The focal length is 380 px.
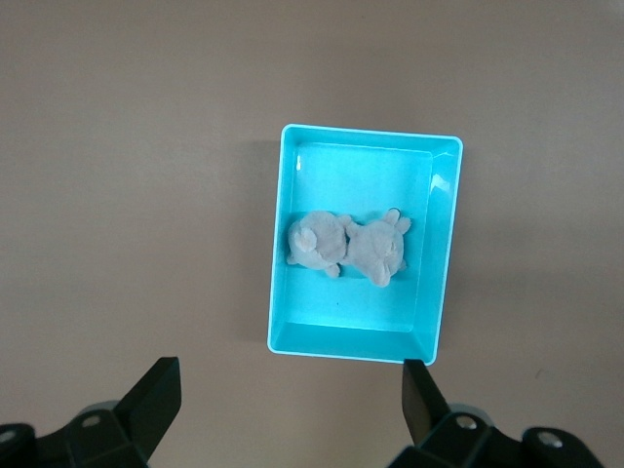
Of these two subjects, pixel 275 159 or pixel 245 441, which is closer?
pixel 275 159

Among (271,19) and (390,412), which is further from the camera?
(390,412)

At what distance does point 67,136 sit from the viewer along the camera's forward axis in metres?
0.608

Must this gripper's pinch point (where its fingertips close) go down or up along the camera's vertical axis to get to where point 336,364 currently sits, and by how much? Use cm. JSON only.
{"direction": "down", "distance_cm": 15.4}

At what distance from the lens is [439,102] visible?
59.0 cm

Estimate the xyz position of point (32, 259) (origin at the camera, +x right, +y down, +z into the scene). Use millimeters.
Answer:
(-478, 37, 634)

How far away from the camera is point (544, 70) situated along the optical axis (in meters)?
0.581

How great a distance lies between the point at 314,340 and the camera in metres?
0.583

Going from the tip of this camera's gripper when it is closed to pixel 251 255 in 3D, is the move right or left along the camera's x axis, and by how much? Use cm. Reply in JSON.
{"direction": "left", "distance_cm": 9.6}

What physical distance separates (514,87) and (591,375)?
50.1 cm

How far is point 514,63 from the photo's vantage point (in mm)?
581

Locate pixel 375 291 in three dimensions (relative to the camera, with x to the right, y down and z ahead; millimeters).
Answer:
(101, 88, 631)

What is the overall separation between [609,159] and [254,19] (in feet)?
1.970

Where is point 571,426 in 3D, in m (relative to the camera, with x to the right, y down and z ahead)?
(0.446, 0.328, 0.652)

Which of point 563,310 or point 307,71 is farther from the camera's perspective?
point 563,310

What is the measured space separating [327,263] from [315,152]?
0.179m

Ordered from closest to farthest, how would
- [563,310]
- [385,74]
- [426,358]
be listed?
[426,358], [385,74], [563,310]

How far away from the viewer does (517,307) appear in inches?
24.71

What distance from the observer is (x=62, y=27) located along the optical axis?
58.7 centimetres

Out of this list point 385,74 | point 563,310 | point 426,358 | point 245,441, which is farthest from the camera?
point 245,441

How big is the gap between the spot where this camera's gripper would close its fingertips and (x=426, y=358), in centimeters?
43.6

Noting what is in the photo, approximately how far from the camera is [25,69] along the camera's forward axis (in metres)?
0.596

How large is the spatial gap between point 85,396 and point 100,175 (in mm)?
389

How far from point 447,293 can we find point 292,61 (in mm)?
450

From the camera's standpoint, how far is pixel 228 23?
1.908 ft

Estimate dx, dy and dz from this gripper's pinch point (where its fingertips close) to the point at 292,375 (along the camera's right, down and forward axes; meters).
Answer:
(-0.029, 0.175, 0.486)

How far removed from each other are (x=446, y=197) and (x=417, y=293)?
0.577 feet
